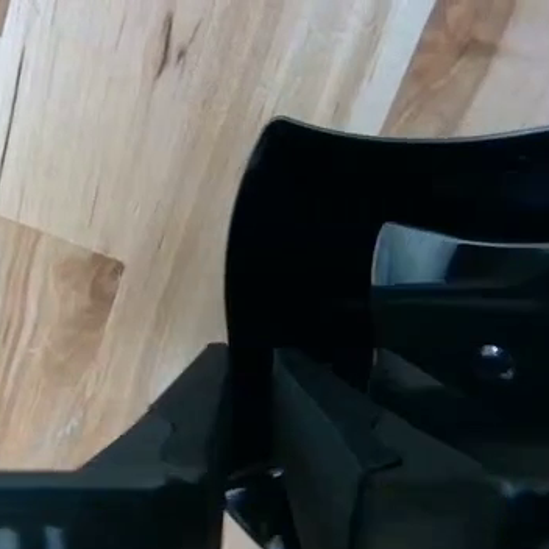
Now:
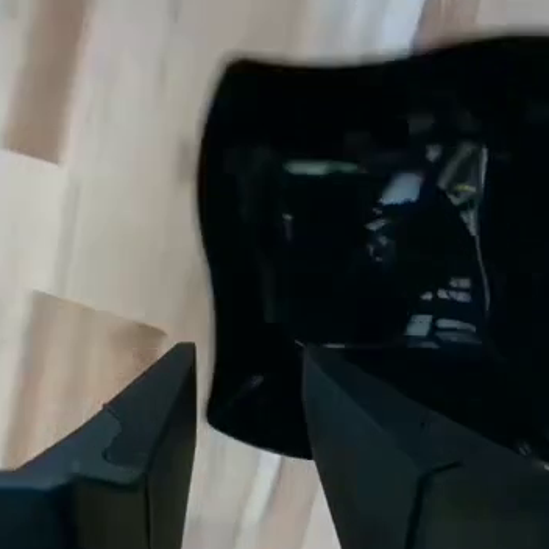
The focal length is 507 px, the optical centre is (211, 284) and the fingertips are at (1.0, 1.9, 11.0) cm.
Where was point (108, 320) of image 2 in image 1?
[56, 247]
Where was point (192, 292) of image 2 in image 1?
[162, 217]
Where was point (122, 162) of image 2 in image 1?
[82, 41]
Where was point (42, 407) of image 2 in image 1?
out of view
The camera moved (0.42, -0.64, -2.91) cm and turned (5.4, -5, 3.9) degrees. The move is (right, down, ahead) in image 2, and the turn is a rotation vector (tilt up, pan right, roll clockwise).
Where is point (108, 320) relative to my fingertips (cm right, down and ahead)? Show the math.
In image 1: (56, 247)
Lens distortion: small
Corrected for the turn = (56, 247) rotated by (-5.4, 5, -3.9) degrees = (103, 304)
Parallax in y = 304 - 320 = -16 px
Pixels from centre = 304 - 284 = 20 px
Depth = (focal length · move down - pixels from centre · move ahead) / parallax = (507 · (-0.64) - 20 · (-2.91)) / (-16) = (-324.48 - (-58.2)) / (-16) = -266.28 / (-16) = 16.6 cm
Right of the camera = (x - centre x) · depth / focal length = (108 - 211) · 16.6 / 507 = -3.4 cm
Down from the camera = (y - centre y) · depth / focal length = (320 - 284) · 16.6 / 507 = 1.2 cm
Offset = (right, down, depth) - fingertips = (-3.4, 1.2, 16.6) - (1.0, 1.9, 11.0) = (-4.4, -0.7, 5.6) cm
Would closing now pinch that exact spot? no
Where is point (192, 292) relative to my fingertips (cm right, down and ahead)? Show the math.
In image 1: (162, 217)
Lens distortion: small
Corrected for the turn = (162, 217) rotated by (-5.4, 5, -3.9) degrees = (204, 267)
Parallax in y = 267 - 292 = -25 px
Pixels from centre = 267 - 284 = -17 px
Depth = (focal length · move down - pixels from centre · move ahead) / parallax = (507 · (-0.64) - (-17) · (-2.91)) / (-25) = (-324.48 - 49.47) / (-25) = -373.95 / (-25) = 15.0 cm
Right of the camera = (x - centre x) · depth / focal length = (192 - 211) · 15.0 / 507 = -0.6 cm
Down from the camera = (y - centre y) · depth / focal length = (292 - 284) · 15.0 / 507 = 0.2 cm
Offset = (right, down, depth) - fingertips = (-0.6, 0.2, 15.0) - (1.0, 1.9, 11.0) = (-1.6, -1.7, 4.0) cm
Would closing now pinch that exact spot? no
